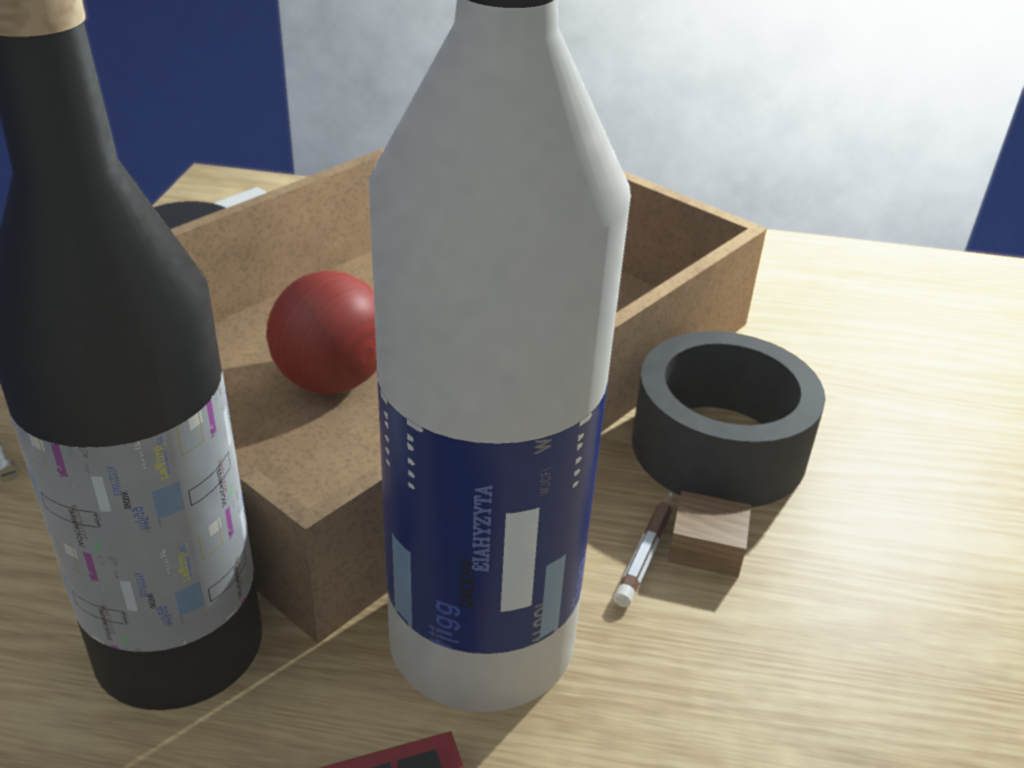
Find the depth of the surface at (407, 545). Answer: From the lens, the surface at (407, 545) is about 405mm away.
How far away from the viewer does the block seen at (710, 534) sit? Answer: From where the picture was taken, the block seen at (710, 534) is about 513mm away.
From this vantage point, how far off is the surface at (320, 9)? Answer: The surface at (320, 9) has a depth from the camera of 1040mm.
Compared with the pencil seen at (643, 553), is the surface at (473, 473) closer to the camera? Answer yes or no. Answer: yes
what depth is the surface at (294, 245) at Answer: Along the camera's viewing axis, the surface at (294, 245) is 699mm out.
